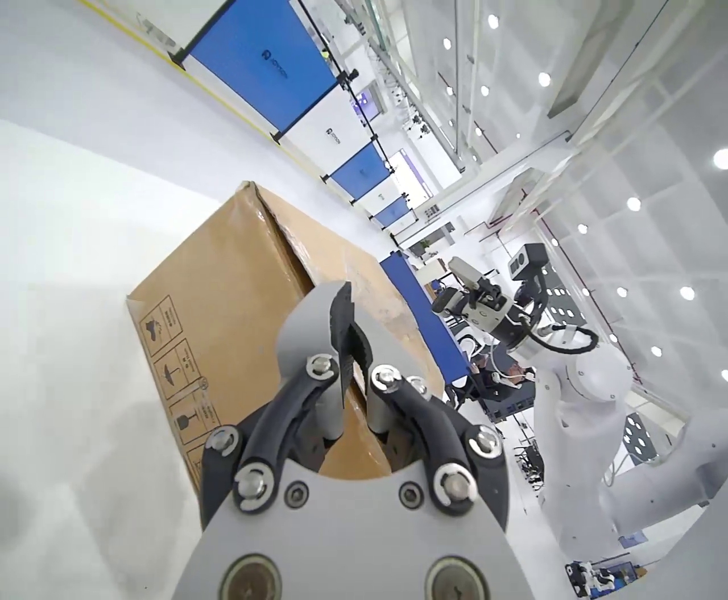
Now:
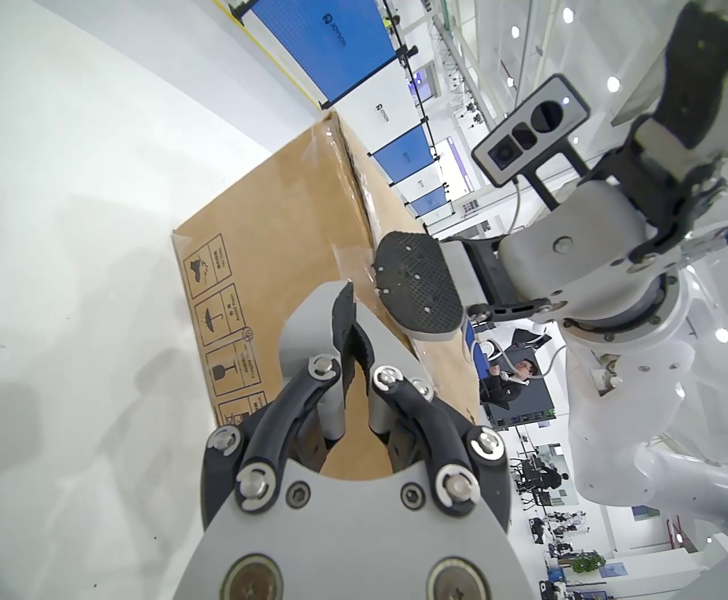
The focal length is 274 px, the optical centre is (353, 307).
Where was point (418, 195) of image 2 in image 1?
[380, 208]
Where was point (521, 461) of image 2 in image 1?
[524, 449]
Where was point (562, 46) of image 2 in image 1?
[492, 51]
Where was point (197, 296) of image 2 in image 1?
[155, 353]
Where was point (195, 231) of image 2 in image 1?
[146, 295]
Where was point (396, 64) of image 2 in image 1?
[338, 89]
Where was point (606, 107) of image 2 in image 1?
[541, 101]
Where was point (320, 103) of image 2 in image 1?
[272, 134]
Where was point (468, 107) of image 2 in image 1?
[414, 119]
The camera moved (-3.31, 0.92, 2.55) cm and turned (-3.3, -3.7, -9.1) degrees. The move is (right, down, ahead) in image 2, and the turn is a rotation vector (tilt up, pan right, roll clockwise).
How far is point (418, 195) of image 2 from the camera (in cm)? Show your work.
Same point in image 1: (380, 208)
Lens distortion: small
Without the rotation = (380, 208) rotated by (3.3, 3.7, 9.1) degrees = (416, 196)
Shift in x = 416 − 418 = -2 px, too small to triangulate
Depth by eye ≈ 604.6 cm
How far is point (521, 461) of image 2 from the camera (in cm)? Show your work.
Same point in image 1: (524, 449)
Lens distortion: small
Without the rotation = (524, 449) rotated by (3.3, 3.7, 9.1) degrees = (520, 461)
Shift in x = 520 − 521 = -1 px, too small to triangulate
Depth by eye ≈ 510.1 cm
